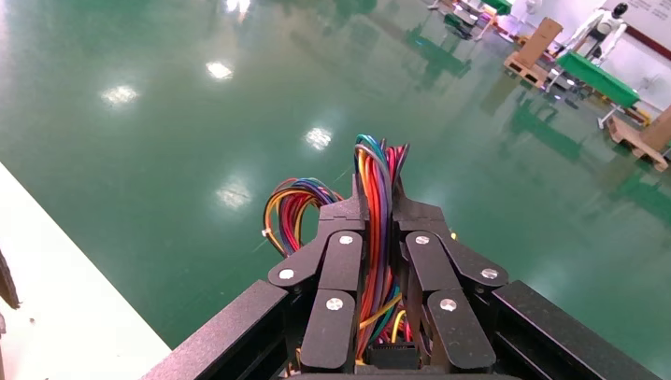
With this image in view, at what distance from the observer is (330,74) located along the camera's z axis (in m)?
2.90

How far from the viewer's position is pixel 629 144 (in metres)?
4.62

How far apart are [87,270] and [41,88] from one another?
1.46m

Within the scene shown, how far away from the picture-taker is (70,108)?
1.70 metres

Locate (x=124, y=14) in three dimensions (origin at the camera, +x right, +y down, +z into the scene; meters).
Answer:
(-1.223, -1.022, 2.377)

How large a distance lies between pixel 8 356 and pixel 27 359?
0.02 meters

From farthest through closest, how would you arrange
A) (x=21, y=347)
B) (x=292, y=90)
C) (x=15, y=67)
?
(x=292, y=90), (x=15, y=67), (x=21, y=347)

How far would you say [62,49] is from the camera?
194.4 centimetres

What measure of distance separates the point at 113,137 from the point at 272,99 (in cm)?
91.3

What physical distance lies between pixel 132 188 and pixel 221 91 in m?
0.85

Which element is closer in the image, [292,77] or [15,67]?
[15,67]

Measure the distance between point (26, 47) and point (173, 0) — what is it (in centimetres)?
112.8

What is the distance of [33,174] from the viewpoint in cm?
142.4

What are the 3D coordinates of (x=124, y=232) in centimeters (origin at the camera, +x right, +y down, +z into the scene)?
(-71.0, 14.1, 139.8)

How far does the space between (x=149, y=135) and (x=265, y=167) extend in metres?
0.51

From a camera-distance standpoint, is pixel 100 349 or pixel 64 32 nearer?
pixel 100 349

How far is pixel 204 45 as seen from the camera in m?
2.48

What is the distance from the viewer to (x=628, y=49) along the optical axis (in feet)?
18.30

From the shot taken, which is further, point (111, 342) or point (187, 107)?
point (187, 107)

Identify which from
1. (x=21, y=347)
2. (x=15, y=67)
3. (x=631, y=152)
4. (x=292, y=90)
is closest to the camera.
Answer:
(x=21, y=347)

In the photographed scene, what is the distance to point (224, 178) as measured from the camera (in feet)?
5.78

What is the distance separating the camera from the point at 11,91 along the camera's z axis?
5.383 ft

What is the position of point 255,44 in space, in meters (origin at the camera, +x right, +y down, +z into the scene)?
(-0.539, -0.989, 2.761)
